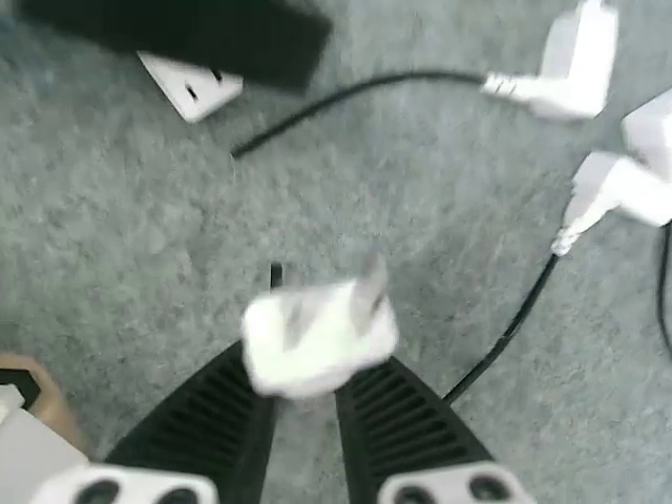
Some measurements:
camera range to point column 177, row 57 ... 167 mm
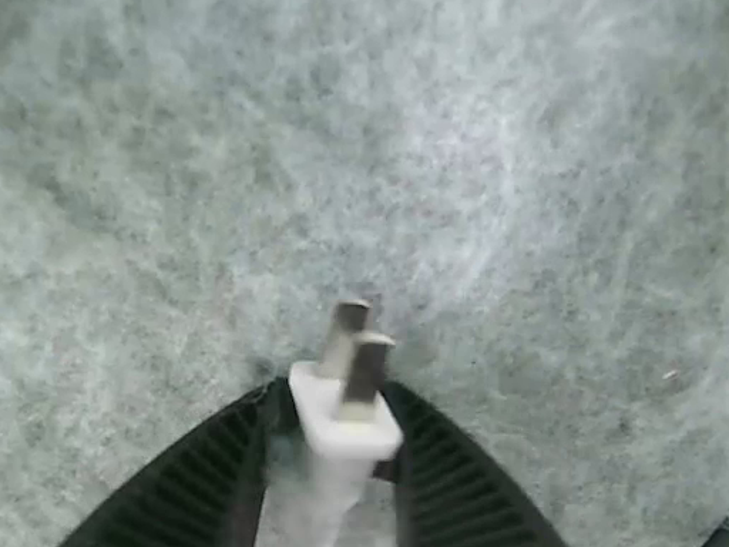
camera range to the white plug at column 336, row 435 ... 99 mm
